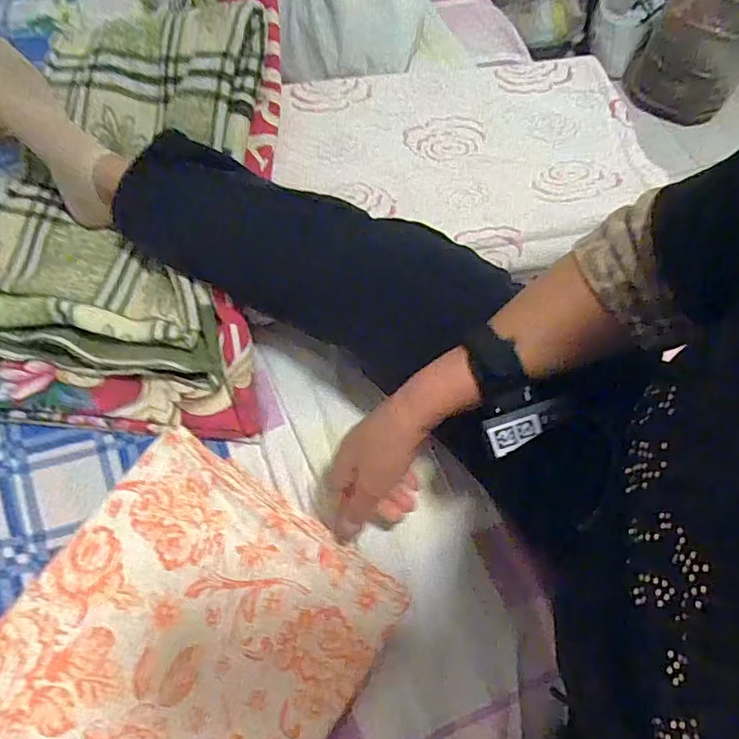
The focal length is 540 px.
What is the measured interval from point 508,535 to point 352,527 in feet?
0.517

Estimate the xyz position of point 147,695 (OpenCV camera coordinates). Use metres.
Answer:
(-0.182, 0.268, 0.450)

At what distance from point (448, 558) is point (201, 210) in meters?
0.423

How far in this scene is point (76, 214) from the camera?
633mm

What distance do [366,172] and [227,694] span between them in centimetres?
53.7

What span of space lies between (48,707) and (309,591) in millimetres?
228

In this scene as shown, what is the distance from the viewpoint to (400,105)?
651 millimetres

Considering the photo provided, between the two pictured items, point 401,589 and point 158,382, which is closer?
point 401,589

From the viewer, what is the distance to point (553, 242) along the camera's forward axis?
56.8 cm

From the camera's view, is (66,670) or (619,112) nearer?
(66,670)

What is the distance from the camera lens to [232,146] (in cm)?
60.1

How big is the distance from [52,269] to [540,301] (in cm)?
52.5

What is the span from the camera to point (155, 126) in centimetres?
66.0

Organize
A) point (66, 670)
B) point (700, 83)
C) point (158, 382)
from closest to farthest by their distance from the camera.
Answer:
point (66, 670), point (158, 382), point (700, 83)

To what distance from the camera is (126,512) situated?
0.505 meters

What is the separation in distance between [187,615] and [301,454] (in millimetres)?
170

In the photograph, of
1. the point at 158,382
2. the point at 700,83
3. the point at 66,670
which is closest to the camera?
the point at 66,670

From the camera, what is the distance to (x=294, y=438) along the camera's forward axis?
0.543m

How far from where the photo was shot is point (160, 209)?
565 mm

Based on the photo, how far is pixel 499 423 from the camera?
39.6cm

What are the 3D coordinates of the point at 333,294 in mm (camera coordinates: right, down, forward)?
(-35, -75, 533)

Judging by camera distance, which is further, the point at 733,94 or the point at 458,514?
the point at 733,94

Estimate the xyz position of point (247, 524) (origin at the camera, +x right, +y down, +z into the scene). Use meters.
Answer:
(-0.107, 0.138, 0.482)
